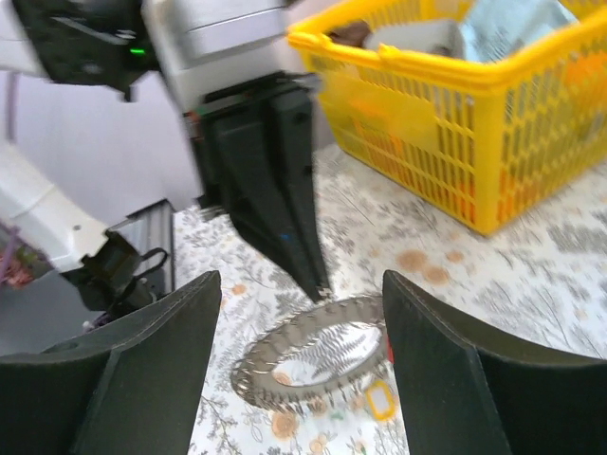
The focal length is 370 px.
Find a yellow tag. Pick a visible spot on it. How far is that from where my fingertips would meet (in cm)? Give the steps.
Where the fingertips would meet: at (300, 279), depth ≈ 14.9 cm
Yellow tag: at (377, 393), depth ≈ 37.8 cm
Ahead = object depth - fingertip depth = 37.8 - 14.9 = 22.9 cm
Right of the fingertips ≈ 7.7 cm
Down from the fingertips ≈ 14.6 cm
Distance = sqrt(ahead^2 + right^2 + down^2) = sqrt(22.9^2 + 7.7^2 + 14.6^2) = 28.2 cm
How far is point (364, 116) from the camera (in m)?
0.57
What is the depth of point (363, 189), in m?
0.64
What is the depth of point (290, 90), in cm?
19.1
